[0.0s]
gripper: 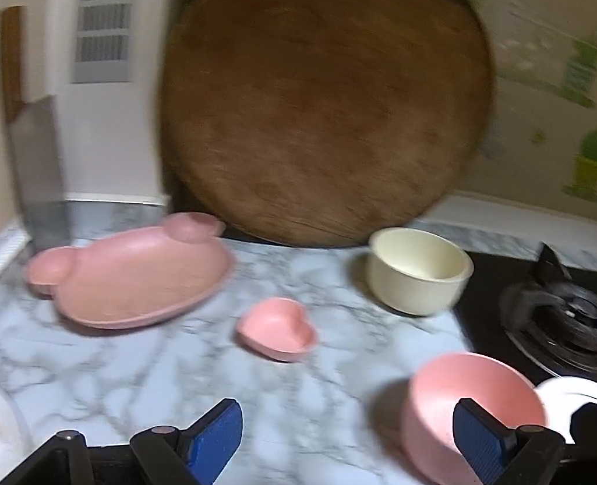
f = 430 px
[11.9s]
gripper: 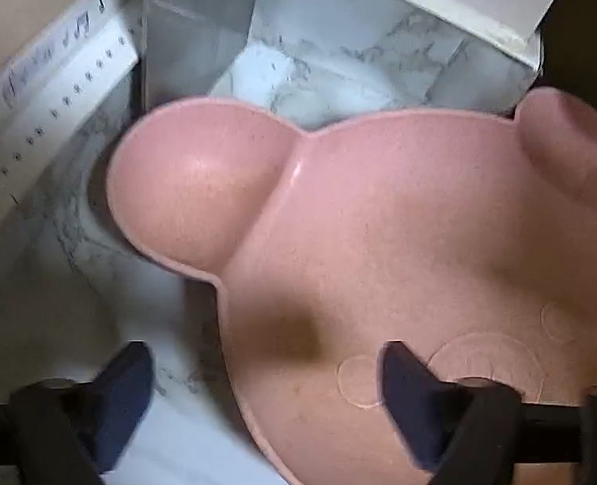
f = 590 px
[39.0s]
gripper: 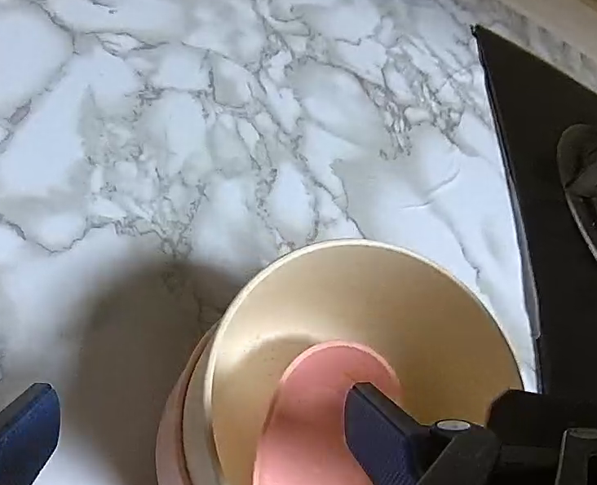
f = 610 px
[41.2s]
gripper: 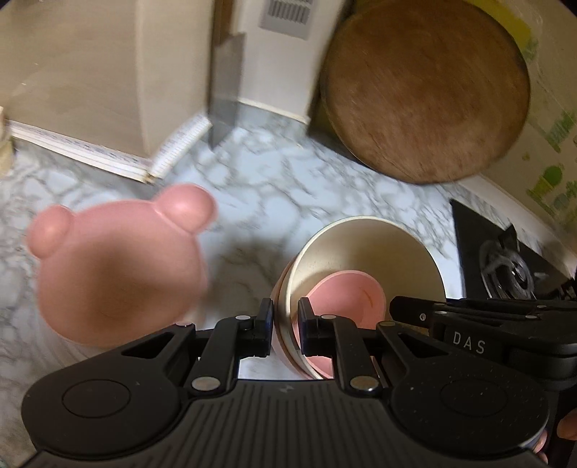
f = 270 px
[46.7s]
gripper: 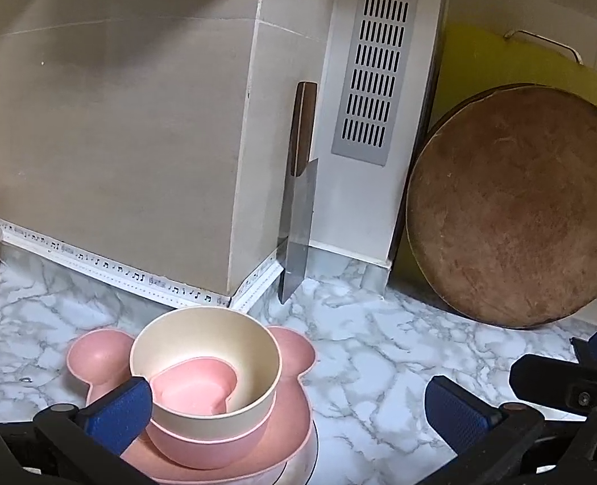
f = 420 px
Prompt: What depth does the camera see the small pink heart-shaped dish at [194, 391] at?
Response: 31.4 cm.

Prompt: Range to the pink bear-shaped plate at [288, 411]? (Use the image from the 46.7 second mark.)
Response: 35.3 cm.

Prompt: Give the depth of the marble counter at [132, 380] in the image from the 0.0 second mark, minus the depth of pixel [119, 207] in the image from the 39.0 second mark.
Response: 6.3 cm.

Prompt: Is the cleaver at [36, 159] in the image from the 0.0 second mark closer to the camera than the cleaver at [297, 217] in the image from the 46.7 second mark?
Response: Yep.

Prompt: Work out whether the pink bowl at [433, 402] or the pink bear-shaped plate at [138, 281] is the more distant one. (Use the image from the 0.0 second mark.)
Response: The pink bear-shaped plate.

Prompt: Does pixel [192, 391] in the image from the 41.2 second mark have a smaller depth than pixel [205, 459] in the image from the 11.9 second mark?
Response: Yep.

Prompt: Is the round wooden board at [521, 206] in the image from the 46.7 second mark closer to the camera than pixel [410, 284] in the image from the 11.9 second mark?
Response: Nope.

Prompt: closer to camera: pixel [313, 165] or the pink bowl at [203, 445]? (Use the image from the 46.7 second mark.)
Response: The pink bowl at [203, 445].

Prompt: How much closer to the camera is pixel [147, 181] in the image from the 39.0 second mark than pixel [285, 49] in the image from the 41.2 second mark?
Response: 6.3 cm.

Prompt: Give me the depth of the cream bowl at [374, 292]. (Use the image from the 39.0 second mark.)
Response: 19.7 cm.

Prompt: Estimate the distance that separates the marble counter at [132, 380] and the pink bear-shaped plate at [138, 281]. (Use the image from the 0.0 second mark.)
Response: 13.9 cm.

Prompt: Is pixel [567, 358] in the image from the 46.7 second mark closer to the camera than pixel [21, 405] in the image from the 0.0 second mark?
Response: Nope.

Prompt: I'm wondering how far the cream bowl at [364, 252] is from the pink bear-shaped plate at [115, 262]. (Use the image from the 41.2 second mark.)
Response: 24.9 cm.

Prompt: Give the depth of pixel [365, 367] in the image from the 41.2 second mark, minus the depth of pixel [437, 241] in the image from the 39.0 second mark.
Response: -29.0 cm.

